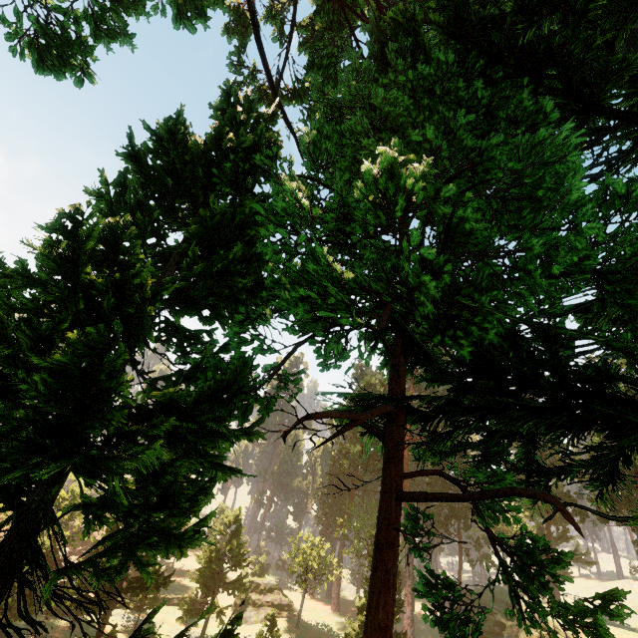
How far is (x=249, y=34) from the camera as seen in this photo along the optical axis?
22500 mm

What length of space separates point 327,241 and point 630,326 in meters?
7.10

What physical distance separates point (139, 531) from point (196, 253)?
589 cm

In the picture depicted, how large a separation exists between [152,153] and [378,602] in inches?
480

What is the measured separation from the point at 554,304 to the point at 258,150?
980 centimetres

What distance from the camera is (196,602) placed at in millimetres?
41469

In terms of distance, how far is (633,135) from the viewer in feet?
31.7

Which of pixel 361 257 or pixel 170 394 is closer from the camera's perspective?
pixel 170 394

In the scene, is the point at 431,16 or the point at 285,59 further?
the point at 285,59

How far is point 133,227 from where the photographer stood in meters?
5.69

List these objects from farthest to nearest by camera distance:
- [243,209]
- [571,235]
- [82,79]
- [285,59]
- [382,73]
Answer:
1. [285,59]
2. [82,79]
3. [382,73]
4. [243,209]
5. [571,235]

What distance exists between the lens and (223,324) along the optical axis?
27.3 ft

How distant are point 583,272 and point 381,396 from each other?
508 cm

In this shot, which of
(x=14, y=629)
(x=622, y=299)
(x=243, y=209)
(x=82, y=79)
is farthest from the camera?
(x=82, y=79)

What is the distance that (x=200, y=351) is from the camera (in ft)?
25.4

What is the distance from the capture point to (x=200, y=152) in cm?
884

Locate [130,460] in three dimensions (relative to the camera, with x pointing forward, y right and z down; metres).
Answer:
(3.70, -2.19, 1.63)

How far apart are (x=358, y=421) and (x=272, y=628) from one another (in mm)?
38039

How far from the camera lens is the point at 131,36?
11.8 meters

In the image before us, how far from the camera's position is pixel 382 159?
4.53m

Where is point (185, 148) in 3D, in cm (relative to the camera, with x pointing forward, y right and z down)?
(884, -369, -474)

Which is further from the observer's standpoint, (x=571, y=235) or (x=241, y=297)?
(x=241, y=297)

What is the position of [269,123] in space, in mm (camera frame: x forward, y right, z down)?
(12078, -1868, -7417)
